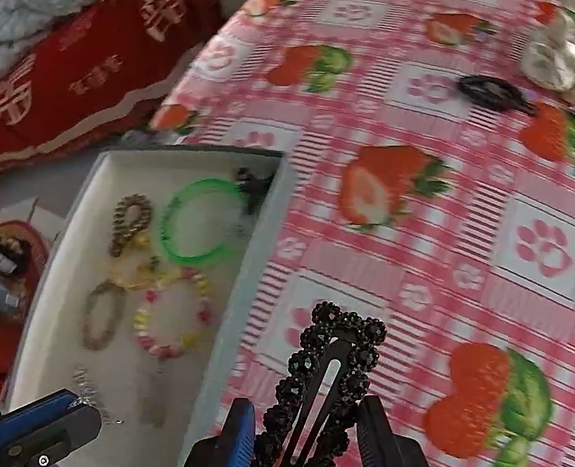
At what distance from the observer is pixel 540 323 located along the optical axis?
20.6 cm

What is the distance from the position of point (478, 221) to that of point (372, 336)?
174mm

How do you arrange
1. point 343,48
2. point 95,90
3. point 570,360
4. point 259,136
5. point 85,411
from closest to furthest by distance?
point 85,411
point 570,360
point 259,136
point 343,48
point 95,90

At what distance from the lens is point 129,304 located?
0.293m

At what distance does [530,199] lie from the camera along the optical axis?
9.68 inches

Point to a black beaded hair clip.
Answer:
[320, 411]

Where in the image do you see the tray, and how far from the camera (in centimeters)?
(253,241), 25.0 centimeters

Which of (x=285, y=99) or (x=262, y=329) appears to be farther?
(x=285, y=99)

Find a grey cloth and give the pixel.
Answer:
(34, 4)

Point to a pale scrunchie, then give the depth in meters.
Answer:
(557,56), 0.263 meters

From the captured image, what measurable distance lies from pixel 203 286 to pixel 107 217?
0.498 feet

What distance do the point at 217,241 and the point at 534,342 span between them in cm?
24.5

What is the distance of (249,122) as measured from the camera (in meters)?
0.354

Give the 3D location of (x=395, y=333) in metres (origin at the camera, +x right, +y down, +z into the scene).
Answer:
(0.071, 0.064, 0.231)

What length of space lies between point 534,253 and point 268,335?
0.666 ft

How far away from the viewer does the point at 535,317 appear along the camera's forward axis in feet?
0.684

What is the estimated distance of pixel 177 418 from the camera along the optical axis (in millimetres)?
239

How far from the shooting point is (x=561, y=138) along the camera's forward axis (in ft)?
0.860

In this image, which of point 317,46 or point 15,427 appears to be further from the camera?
point 317,46

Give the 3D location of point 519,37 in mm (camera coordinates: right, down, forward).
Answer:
(257, -246, 330)

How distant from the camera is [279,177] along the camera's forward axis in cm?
26.9
